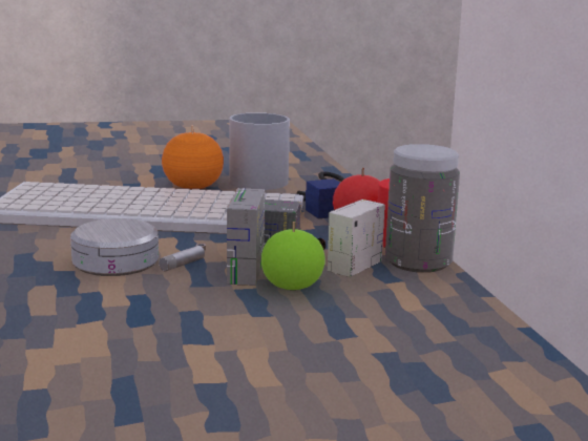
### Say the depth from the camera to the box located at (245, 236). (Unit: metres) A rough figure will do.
~0.83 m.

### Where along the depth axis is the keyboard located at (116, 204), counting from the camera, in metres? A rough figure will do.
~1.03 m.

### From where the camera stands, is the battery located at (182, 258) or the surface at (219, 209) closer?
The battery located at (182, 258).

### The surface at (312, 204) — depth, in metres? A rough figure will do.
~1.06 m.

